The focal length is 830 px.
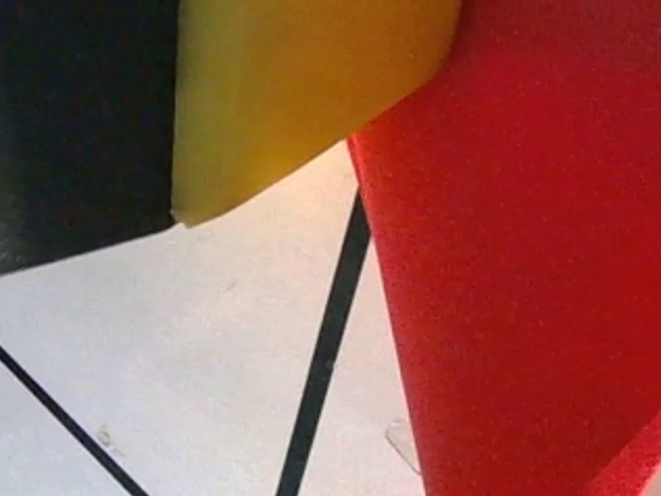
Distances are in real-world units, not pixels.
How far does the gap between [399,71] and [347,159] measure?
0.022 metres

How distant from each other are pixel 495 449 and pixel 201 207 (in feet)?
0.163

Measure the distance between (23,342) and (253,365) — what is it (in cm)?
7.3

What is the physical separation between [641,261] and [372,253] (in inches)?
1.35

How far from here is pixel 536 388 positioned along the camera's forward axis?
93 mm

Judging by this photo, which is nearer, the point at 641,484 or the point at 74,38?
the point at 74,38

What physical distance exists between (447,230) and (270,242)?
0.100 feet

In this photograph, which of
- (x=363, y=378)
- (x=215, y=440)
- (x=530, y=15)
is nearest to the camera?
(x=530, y=15)

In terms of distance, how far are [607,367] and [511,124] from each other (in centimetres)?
2.8

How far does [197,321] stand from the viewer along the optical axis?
0.133 metres

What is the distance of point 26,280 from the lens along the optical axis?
0.550 ft

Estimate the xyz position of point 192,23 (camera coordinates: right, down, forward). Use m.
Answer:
(-0.011, -0.017, 0.063)

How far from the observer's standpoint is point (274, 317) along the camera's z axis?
120mm

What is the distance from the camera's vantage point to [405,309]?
10.3 cm

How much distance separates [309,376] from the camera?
0.118 m

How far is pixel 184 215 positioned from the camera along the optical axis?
0.070 metres

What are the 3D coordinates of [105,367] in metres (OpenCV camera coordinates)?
(-0.043, 0.023, 0.154)

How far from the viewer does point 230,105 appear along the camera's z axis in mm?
66

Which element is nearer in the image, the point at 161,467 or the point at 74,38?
the point at 74,38

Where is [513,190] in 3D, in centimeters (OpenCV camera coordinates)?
(2.0, -0.6, 9.0)

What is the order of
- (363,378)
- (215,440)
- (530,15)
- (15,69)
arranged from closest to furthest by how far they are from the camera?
1. (15,69)
2. (530,15)
3. (363,378)
4. (215,440)

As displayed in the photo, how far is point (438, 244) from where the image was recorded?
9.8 cm

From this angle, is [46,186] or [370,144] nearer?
[46,186]
